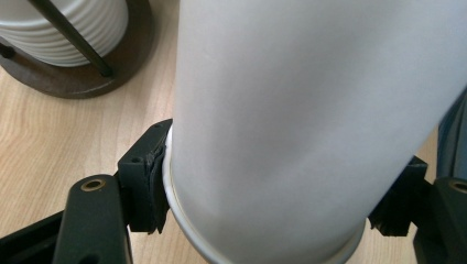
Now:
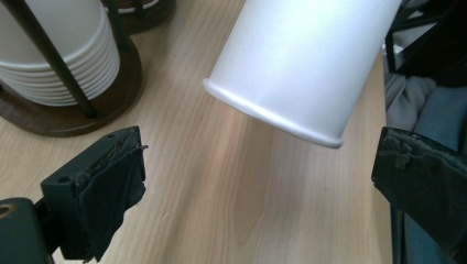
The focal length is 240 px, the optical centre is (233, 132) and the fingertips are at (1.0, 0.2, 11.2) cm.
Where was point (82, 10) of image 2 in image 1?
out of view
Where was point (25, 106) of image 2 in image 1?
[41, 68]
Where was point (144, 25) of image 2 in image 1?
out of view
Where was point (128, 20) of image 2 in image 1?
out of view
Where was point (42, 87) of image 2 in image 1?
[49, 47]
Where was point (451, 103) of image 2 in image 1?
out of view
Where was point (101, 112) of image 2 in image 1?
[117, 70]
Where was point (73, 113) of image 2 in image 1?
[88, 73]
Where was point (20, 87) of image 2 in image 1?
[28, 48]
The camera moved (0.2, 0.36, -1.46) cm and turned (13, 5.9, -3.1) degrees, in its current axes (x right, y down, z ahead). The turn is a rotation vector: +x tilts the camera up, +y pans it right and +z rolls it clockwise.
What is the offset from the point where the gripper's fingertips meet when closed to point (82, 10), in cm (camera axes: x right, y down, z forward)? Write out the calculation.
Match in image 1: out of view, so can't triangulate
Depth by eye ≈ 13.0 cm
Right of the camera ≈ -8.3 cm
Down from the camera ≈ -6.7 cm
Offset = (right, down, depth) - fingertips = (-8.3, -6.7, 13.0) - (1.0, 0.2, 11.2) = (-9.3, -6.9, 1.8) cm
Is that point where the fingertips would close? no
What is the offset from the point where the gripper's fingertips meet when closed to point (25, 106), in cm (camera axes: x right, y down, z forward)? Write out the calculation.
Match in image 1: (41, 68)
Lens distortion: small
With the camera's turn undone = (41, 68) rotated by (-13, -5.9, 3.1) degrees = (9, 109)
Parallax in x = 9 - 25 = -16 px
Pixels from centre = 9 - 233 = -224 px
Depth = (focal length · move right - pixels from centre · move ahead) / parallax = (240 · 0.2 - (-224) · (-1.46)) / (-16) = (48 - 327.04) / (-16) = -279.04 / (-16) = 17.4 cm
Right of the camera = (x - centre x) · depth / focal length = (25 - 233) · 17.4 / 240 = -15.1 cm
Down from the camera = (y - centre y) · depth / focal length = (106 - 132) · 17.4 / 240 = -1.9 cm
Offset = (right, down, depth) - fingertips = (-15.1, -1.9, 17.4) - (1.0, 0.2, 11.2) = (-16.1, -2.1, 6.2) cm
Is that point where the fingertips would close? no
